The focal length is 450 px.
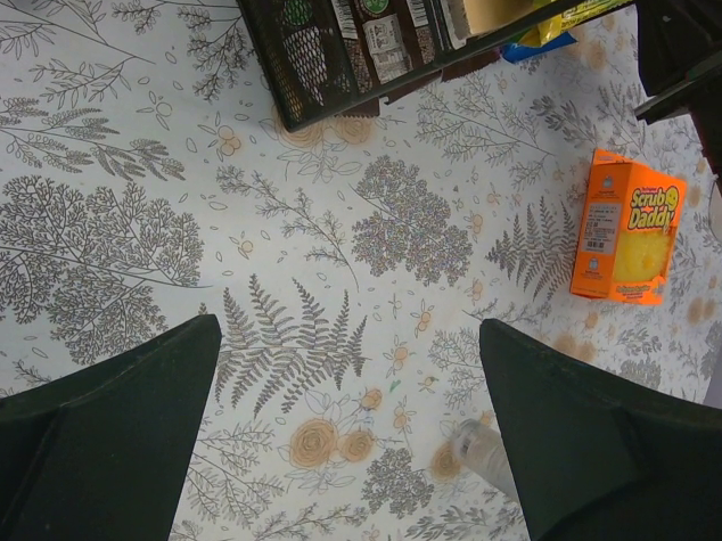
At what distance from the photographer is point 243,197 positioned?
28.6 centimetres

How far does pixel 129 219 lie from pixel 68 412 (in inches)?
8.25

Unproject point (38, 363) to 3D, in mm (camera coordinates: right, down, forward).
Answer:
(-180, 52, 242)

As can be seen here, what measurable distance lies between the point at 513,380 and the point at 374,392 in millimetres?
251

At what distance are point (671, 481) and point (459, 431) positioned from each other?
37.5 centimetres

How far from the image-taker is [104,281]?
9.95 inches

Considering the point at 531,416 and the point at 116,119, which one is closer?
the point at 531,416

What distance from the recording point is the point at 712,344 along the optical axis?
65.6cm

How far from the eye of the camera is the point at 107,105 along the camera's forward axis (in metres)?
0.241

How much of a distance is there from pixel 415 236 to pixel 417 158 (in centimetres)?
6.0

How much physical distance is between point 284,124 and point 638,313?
1.590 ft

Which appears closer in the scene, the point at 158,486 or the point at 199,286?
the point at 158,486

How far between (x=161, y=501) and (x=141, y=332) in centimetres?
18.3

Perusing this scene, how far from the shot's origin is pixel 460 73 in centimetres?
33.9

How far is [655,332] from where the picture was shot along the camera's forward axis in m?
0.570

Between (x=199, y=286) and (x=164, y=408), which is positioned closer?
(x=164, y=408)

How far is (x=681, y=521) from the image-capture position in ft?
0.206

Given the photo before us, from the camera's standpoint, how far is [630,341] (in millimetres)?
543

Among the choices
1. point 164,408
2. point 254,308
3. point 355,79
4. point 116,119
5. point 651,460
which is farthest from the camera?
point 254,308

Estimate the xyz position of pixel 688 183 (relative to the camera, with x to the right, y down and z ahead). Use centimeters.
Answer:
(40.6, -10.7, 55.7)

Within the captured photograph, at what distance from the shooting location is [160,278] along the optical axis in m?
0.268

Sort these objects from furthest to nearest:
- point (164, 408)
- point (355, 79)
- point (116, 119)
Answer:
point (355, 79)
point (116, 119)
point (164, 408)

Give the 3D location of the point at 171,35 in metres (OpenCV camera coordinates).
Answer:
(-0.109, -0.134, 0.252)
